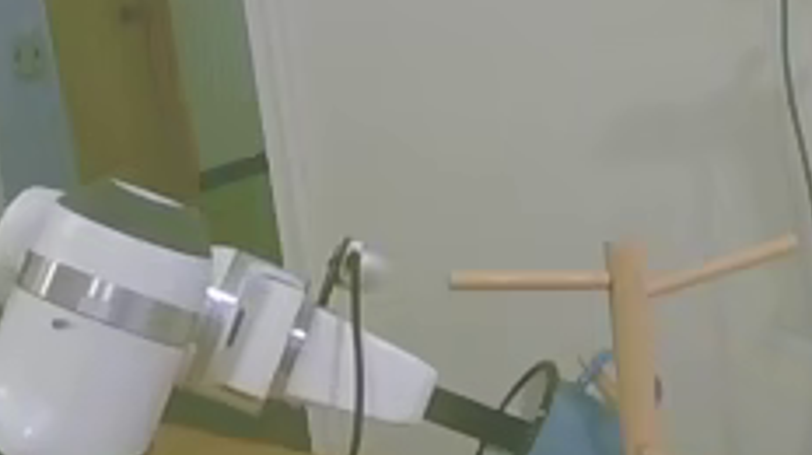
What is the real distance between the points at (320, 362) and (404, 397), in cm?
4.8
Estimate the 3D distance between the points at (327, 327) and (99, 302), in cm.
12.2
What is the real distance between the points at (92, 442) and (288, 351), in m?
0.118
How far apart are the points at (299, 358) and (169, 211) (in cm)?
10.5
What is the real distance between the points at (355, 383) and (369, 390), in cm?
0.8
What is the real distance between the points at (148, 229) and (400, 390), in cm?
15.6
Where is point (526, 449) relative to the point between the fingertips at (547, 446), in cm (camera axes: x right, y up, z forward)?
-1.4, -0.1, -1.1
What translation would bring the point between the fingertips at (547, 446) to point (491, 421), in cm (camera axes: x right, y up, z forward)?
-3.5, 1.7, -1.6
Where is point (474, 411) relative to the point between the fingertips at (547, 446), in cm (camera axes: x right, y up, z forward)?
-4.6, 2.3, -1.9
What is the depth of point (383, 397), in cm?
72.0
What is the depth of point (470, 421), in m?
0.808
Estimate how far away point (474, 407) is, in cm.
80.8
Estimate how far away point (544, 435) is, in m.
0.820
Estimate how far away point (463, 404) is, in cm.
80.6
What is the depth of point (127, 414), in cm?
69.0
